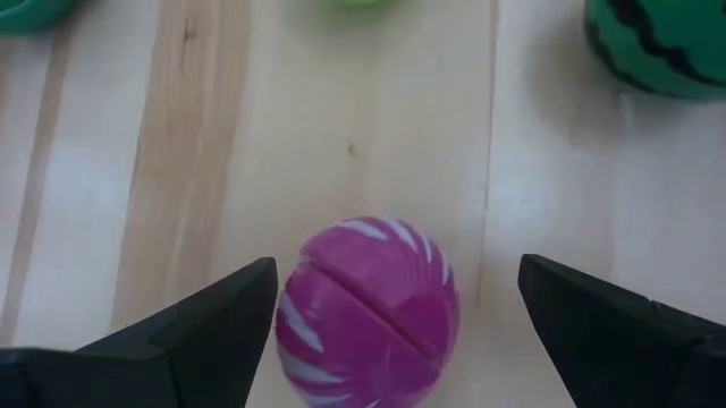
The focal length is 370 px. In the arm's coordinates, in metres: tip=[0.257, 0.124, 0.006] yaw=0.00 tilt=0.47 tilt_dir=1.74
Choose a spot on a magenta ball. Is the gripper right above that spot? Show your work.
Magenta ball: at (366, 329)
Going straight down, the gripper lands at: (400, 268)
Offset right in the image ≈ -0.008 m
Offset up in the image ≈ -0.012 m
Image right, in the arm's axes = (cos(yaw), sin(yaw)) = (cos(0.00), sin(0.00)) = (1.000, 0.000)
Image up, in the arm's axes = (-sin(yaw), cos(yaw)) = (0.000, 1.000)
Move = offset right × image right + offset up × image up = -0.008 × (1.000, 0.000) + (-0.012) × (0.000, 1.000) = (-0.008, -0.012) m
Goal = tip + move = (0.257, 0.124) + (-0.008, -0.012) = (0.249, 0.112) m
Distance to move = √((-0.008)² + (-0.012)²) = 0.014 m
Lined up (within 0.02 m)? 0.014 < 0.02, so yes
